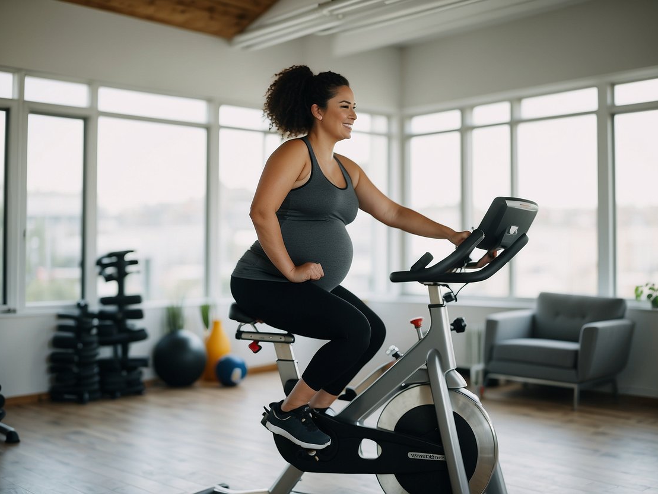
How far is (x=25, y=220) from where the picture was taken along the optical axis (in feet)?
17.7

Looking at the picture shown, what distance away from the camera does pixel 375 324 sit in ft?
8.48

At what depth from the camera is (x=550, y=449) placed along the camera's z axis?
12.7 ft

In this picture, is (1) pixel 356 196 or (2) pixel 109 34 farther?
(2) pixel 109 34

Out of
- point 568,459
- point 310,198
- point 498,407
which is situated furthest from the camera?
point 498,407

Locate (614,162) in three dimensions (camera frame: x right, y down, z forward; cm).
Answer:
(233, -69, 576)

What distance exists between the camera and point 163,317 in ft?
19.8

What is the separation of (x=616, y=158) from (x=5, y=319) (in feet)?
16.1

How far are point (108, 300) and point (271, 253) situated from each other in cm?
349

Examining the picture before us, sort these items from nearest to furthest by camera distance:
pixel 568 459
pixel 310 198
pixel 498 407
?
pixel 310 198 → pixel 568 459 → pixel 498 407

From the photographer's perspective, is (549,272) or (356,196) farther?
(549,272)

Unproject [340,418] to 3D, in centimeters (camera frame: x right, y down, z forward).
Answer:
(4, 62, 256)

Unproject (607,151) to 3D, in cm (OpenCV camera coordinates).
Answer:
(226, -77, 572)

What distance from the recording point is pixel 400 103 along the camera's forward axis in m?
7.23

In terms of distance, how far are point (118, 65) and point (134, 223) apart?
130 centimetres

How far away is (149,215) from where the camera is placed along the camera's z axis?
241 inches

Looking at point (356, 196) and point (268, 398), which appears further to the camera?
point (268, 398)

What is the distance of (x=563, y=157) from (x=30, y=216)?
14.4 feet

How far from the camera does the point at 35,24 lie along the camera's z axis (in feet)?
17.5

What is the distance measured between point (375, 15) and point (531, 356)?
286 centimetres

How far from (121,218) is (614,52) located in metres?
4.21

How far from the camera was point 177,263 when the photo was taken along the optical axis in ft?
20.6

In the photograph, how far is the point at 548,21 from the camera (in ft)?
19.6
